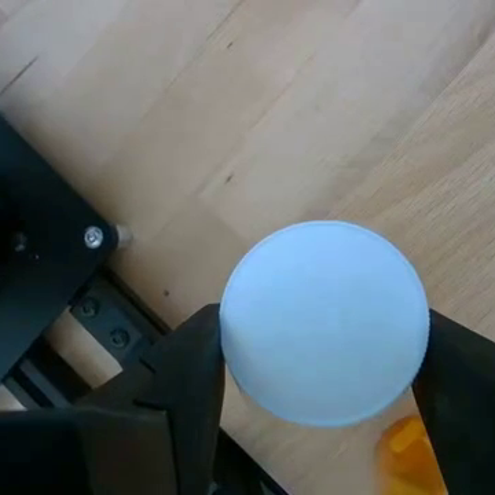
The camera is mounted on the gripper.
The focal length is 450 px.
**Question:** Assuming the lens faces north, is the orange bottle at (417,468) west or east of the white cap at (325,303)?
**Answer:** east

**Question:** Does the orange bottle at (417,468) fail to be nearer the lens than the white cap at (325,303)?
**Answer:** yes

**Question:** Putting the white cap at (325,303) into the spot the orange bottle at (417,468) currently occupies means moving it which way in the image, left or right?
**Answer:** right

